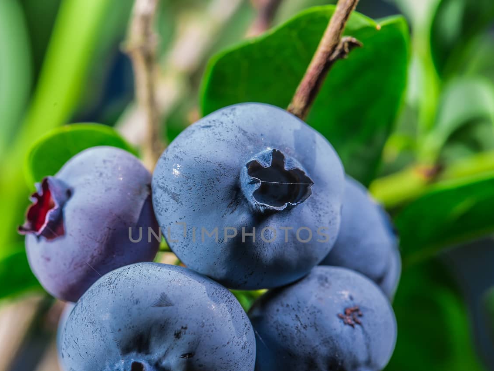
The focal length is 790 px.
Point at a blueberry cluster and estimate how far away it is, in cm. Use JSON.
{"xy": [224, 243], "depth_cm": 6.4}
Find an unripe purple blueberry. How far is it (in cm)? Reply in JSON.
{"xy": [89, 220], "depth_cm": 6.8}
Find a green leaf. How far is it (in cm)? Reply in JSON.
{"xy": [342, 92], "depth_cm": 8.4}
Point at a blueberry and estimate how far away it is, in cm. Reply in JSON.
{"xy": [159, 353], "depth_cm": 6.0}
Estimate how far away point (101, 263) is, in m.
0.07
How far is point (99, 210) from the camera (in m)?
0.07
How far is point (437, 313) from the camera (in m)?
0.12
